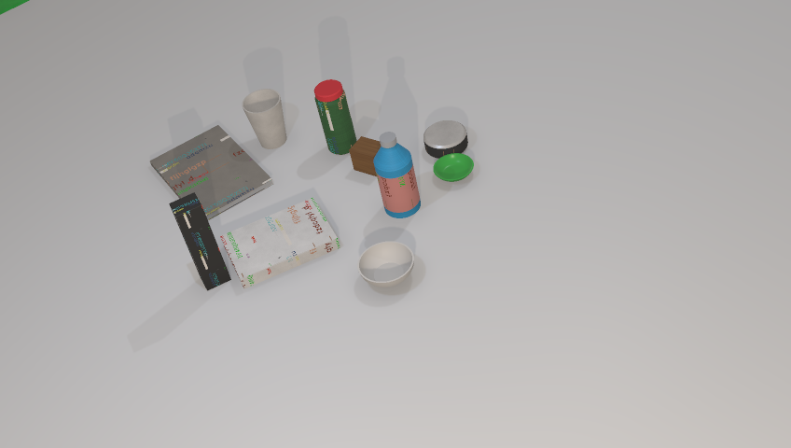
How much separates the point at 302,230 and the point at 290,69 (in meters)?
0.56

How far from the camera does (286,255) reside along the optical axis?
195.2cm

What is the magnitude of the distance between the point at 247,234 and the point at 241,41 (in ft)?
2.27

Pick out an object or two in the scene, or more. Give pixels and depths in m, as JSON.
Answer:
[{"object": "cup", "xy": [266, 117], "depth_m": 2.153}, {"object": "bottle", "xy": [396, 177], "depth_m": 1.941}]

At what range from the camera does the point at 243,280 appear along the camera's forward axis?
76.07 inches

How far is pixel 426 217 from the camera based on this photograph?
78.77 inches

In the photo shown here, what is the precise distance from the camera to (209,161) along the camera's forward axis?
2.21 m

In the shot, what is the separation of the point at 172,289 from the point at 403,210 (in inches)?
17.57

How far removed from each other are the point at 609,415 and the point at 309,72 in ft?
3.66

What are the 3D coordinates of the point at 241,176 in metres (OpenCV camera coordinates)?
(-0.307, -0.094, 2.154)

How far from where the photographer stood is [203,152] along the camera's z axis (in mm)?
2230

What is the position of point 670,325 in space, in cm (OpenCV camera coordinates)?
(43.8, 16.1, 172.7)

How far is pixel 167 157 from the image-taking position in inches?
88.17

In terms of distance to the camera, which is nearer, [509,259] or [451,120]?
[509,259]

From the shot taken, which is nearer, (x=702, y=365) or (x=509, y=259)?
(x=702, y=365)

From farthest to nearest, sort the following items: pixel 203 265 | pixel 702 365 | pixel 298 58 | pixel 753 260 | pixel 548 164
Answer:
pixel 298 58 → pixel 548 164 → pixel 203 265 → pixel 753 260 → pixel 702 365

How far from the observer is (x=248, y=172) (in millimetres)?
2160

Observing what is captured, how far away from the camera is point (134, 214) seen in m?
2.15
